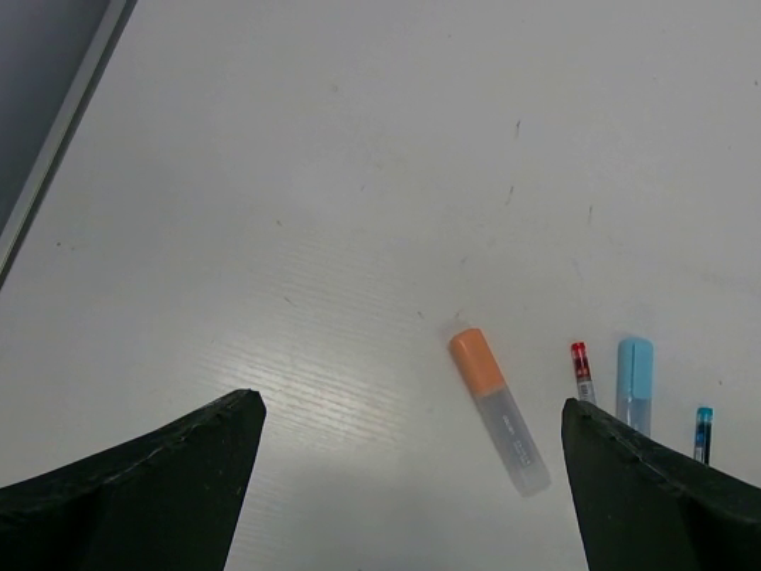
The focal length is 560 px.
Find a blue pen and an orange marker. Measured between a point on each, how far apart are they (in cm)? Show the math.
Blue pen: at (637, 353), depth ~ 39.1 cm
Orange marker: at (469, 350), depth ~ 37.0 cm
Gap in the image plane ~ 11.9 cm
Depth gap = 39.1 - 37.0 = 2.1 cm
Distance = sqrt(gap in the image plane**2 + depth gap**2) = sqrt(11.9**2 + 2.1**2) = 12.1 cm
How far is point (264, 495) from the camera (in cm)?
35.0
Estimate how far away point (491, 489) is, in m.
0.37
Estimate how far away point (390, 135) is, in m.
0.41
